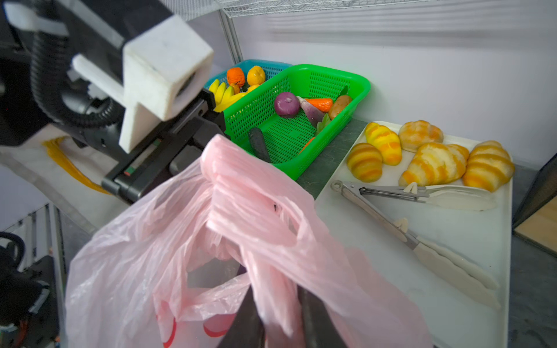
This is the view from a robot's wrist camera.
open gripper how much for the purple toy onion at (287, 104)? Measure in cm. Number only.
7.3

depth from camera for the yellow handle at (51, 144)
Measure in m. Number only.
0.293

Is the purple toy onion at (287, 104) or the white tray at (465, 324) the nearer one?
white tray

